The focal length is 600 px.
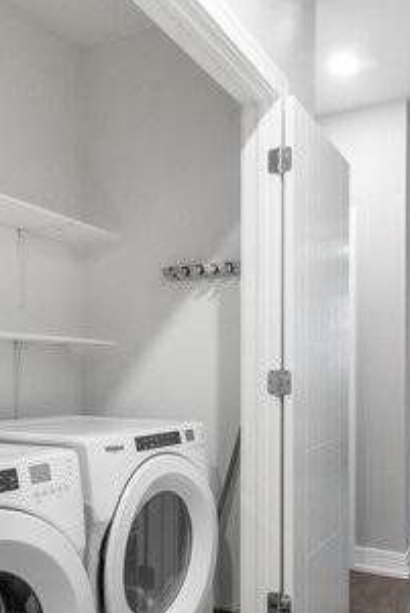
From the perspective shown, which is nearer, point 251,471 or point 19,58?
point 251,471

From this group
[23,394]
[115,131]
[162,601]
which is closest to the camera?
[162,601]

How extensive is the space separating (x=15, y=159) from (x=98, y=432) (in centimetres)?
128

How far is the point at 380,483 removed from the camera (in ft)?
10.2

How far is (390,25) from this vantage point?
8.86ft

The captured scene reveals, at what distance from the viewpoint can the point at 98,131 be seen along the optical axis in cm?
283

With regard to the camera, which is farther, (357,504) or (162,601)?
(357,504)

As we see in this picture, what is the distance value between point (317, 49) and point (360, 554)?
8.22ft

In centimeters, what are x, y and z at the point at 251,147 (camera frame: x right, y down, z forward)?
(15, -49, 202)

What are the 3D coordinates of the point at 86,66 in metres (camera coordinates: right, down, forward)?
(-0.53, -1.05, 2.87)

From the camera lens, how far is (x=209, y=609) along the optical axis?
190 centimetres

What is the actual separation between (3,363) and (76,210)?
2.71ft

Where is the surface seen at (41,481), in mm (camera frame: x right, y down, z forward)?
(-329, 355, 1174)

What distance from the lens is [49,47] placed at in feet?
8.82

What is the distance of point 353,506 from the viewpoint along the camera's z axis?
3137 mm

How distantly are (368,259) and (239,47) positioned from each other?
1.75 m

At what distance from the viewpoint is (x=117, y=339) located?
2.69m

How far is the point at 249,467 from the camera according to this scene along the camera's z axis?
1.91 meters

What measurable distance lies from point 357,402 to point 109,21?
213 cm

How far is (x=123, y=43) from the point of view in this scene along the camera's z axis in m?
2.81

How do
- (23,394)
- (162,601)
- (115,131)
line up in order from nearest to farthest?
(162,601), (23,394), (115,131)

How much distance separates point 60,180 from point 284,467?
159cm
